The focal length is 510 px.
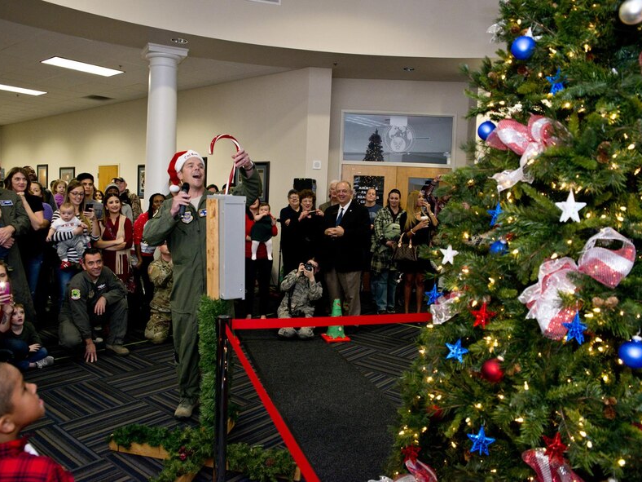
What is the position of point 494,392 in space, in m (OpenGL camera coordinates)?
(0.53, -0.47, -1.57)

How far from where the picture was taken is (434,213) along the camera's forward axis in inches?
233

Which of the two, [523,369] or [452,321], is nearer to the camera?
[523,369]

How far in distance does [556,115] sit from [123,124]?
37.1 feet

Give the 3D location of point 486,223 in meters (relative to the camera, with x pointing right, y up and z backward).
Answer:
(0.56, 0.06, -1.71)

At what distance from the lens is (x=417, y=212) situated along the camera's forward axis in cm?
602

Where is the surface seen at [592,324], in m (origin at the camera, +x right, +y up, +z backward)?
(0.71, -0.22, -1.33)

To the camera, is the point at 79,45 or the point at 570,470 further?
the point at 79,45

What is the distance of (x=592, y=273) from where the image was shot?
1328mm

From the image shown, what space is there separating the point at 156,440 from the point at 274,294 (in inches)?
191

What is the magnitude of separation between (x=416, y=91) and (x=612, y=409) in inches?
301

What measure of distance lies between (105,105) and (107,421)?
10.2 meters

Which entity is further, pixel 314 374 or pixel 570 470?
pixel 314 374

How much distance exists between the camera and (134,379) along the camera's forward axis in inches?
159

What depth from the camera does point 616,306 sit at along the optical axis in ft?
4.25

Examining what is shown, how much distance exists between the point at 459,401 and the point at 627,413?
1.50ft

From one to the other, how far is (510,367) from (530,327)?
0.13 metres

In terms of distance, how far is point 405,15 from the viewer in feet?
22.9

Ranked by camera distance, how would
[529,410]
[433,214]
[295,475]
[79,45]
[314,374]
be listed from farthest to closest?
[79,45], [433,214], [314,374], [295,475], [529,410]

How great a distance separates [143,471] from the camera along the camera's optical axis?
266 centimetres

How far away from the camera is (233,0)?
259 inches

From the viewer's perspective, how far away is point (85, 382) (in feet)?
12.9

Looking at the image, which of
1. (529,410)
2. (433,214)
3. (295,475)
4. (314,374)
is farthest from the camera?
(433,214)
